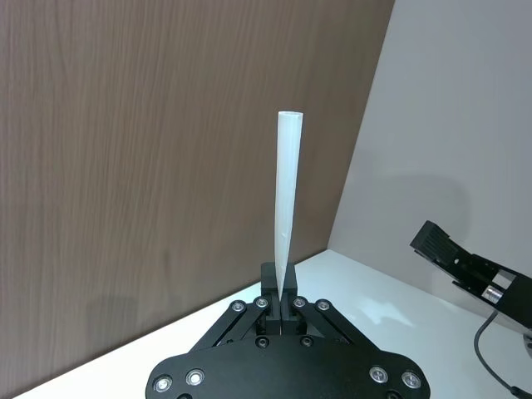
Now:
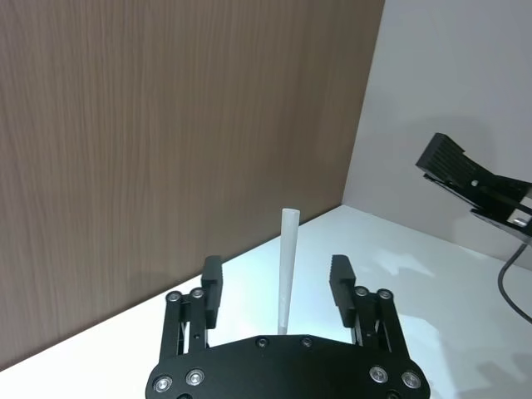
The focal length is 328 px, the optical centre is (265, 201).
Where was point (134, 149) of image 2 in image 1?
[147, 194]
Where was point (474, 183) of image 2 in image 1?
[456, 261]
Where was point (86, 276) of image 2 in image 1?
[86, 313]
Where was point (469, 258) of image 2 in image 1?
[446, 310]
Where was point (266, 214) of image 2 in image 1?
[257, 257]
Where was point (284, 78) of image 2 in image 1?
hidden
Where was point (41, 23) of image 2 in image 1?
[85, 86]
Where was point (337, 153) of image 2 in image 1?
[327, 201]
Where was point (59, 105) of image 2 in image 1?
[88, 154]
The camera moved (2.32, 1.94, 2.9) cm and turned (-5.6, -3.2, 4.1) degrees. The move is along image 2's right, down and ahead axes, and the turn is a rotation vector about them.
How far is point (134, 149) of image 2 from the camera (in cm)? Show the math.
Same point in image 1: (147, 194)
Lens distortion: small
Without the rotation = (147, 194) rotated by (5.6, 3.2, -4.1) degrees = (165, 170)
Shift in x = 165 - 134 = 31 px
Pixels from centre = 165 - 265 = -100 px
Depth = (focal length * move right - pixels from centre * move ahead) / shift = (328 * 2.32 - (-100) * 2.9) / 31 = (760.96 - (-290)) / 31 = 1050.96 / 31 = 33.9 cm
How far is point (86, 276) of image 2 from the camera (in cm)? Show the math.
Same point in image 1: (86, 313)
Lens distortion: small
Without the rotation = (86, 313) rotated by (5.6, 3.2, -4.1) degrees = (121, 287)
Shift in x = 121 - 86 = 35 px
Pixels from centre = 121 - 265 = -144 px
Depth = (focal length * move right - pixels from centre * move ahead) / shift = (328 * 2.32 - (-144) * 2.9) / 35 = (760.96 - (-417.6)) / 35 = 1178.56 / 35 = 33.7 cm
